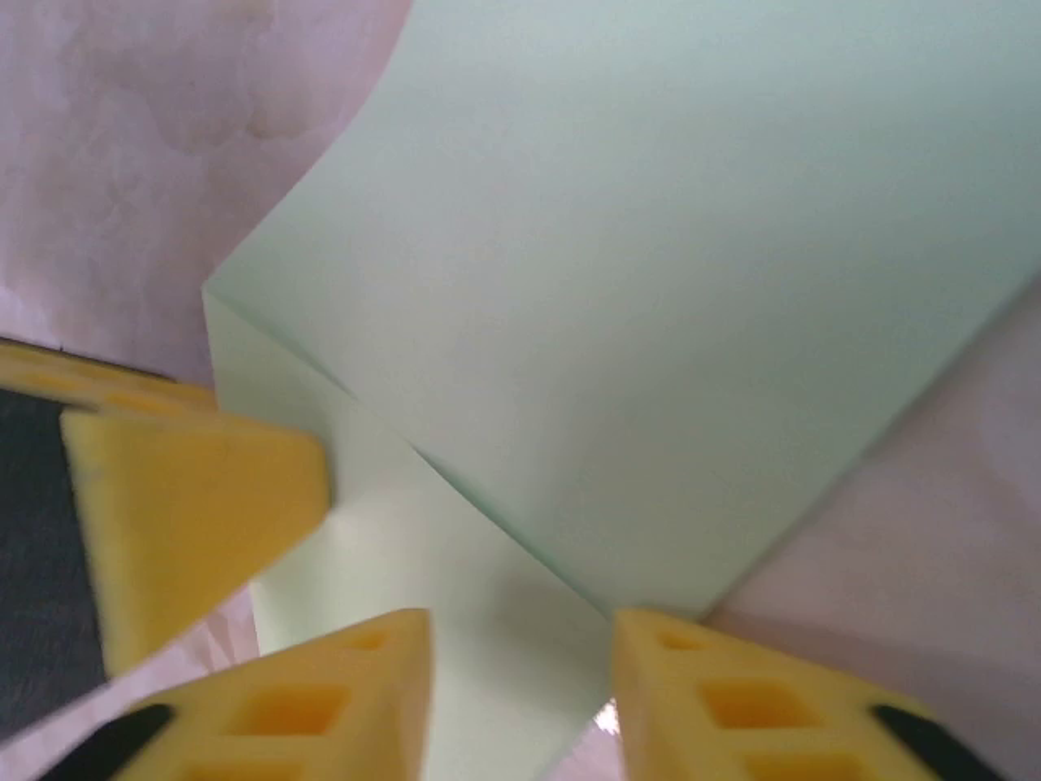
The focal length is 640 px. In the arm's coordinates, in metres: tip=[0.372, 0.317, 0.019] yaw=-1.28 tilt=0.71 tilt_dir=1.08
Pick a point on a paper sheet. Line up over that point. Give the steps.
Paper sheet: at (638, 256)
Spot straight below the gripper: (553, 622)
Error right in the image ≈ 0.016 m
Error up in the image ≈ 0.056 m
Image right, in the arm's axes = (cos(yaw), sin(yaw)) = (cos(-1.28), sin(-1.28)) = (0.287, -0.958)
Image up, in the arm's axes = (-sin(yaw), cos(yaw)) = (0.958, 0.287)
Move = error right × image right + error up × image up = 0.016 × (0.287, -0.958) + 0.056 × (0.958, 0.287) = (0.058, 0.001) m
New position = tip + move = (0.372, 0.317) + (0.058, 0.001) = (0.430, 0.318) m
Length of the move = √(0.058² + 0.001²) = 0.058 m
Lined up to begin with (within 0.02 m)? 0.058 ≥ 0.02, so no
